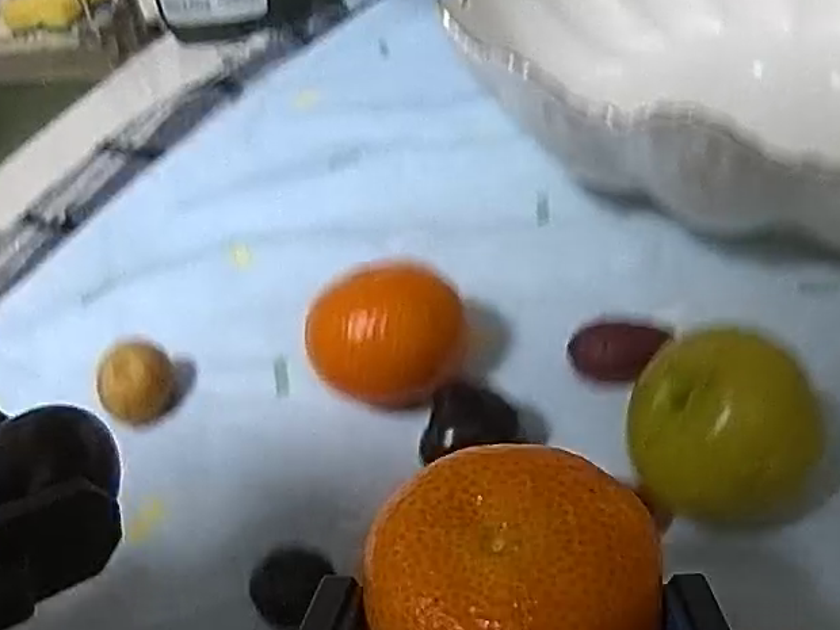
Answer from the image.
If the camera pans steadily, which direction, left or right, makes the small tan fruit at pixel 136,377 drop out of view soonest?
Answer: Right
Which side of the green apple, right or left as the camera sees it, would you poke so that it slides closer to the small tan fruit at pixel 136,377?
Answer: Right
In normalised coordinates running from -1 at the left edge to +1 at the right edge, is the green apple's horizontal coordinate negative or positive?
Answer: Positive
